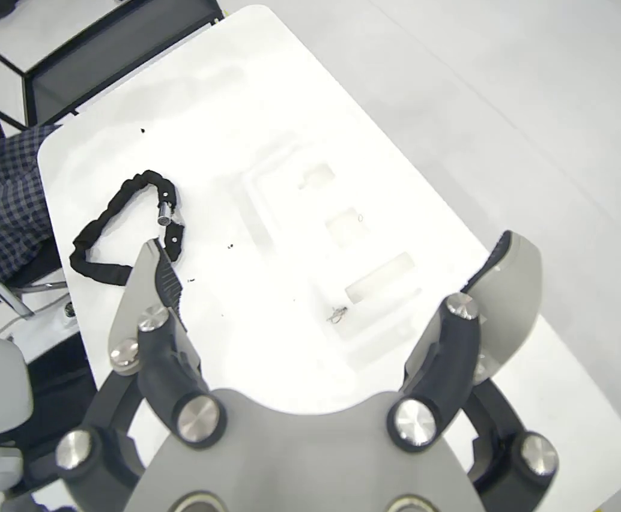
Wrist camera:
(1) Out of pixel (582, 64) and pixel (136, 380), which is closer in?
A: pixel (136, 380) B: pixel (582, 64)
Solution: A
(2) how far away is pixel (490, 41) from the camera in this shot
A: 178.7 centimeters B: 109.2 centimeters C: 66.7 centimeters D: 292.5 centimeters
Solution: B
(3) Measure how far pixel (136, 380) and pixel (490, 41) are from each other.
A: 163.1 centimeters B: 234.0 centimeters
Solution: A
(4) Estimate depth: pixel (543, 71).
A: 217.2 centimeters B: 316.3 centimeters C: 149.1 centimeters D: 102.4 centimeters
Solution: D
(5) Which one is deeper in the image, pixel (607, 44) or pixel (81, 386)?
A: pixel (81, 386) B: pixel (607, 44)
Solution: B
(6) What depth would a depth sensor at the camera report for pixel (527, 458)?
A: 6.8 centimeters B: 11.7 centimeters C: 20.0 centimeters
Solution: A
